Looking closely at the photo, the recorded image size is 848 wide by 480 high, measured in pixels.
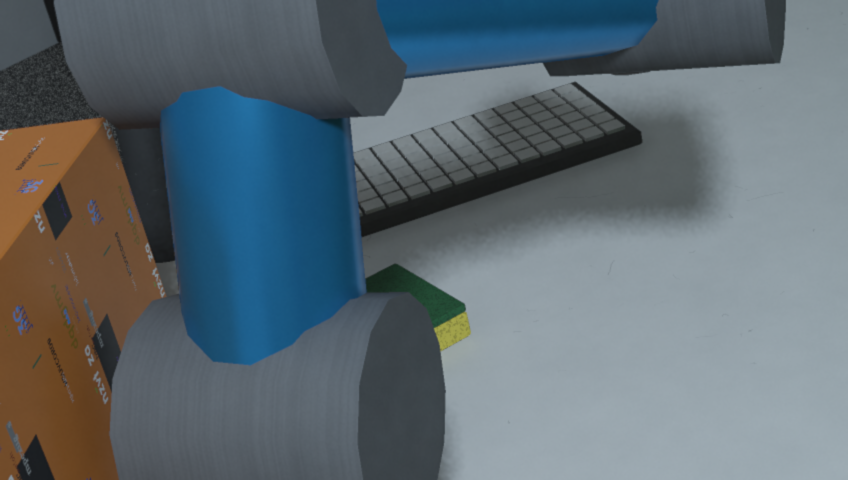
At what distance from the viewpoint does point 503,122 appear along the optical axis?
119.9cm

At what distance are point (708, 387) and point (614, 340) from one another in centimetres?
8.3

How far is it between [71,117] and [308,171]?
9.144 ft

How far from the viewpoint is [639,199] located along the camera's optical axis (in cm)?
107.1

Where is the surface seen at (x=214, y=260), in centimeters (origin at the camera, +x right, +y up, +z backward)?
(-7.7, -0.8, -52.0)

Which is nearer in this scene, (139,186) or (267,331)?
(267,331)

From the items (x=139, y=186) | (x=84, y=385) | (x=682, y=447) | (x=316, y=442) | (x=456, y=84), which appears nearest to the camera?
(x=316, y=442)

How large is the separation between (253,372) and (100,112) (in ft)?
0.376

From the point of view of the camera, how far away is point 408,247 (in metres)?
1.076

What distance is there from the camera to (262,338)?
1.711ft

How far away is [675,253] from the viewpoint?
99.2 centimetres

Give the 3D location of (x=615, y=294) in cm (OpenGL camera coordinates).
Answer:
(13.1, -3.7, -96.1)

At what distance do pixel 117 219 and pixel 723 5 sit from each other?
272 millimetres

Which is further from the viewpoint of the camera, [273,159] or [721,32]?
[721,32]

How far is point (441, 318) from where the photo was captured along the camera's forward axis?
93.1cm

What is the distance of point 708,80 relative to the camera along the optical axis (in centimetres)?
123.3

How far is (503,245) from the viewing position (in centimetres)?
105.0
